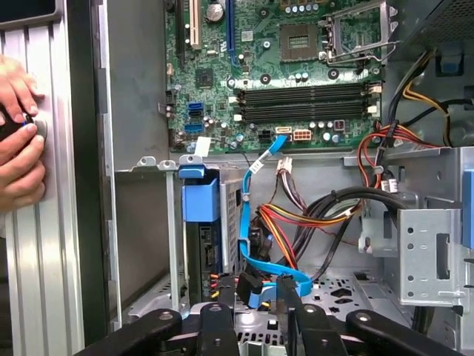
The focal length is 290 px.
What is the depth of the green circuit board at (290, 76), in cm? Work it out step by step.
Actual size ≈ 24.7 cm
Edge pixels: (167, 76), (381, 76)
Size in the image = 381 - 167 = 214 px
Depth = focal length × actual size / size in the image = 290 × 24.7 / 214 = 33.5 cm
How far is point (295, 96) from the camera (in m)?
0.329
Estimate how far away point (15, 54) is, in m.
0.419
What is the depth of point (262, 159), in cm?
29.3
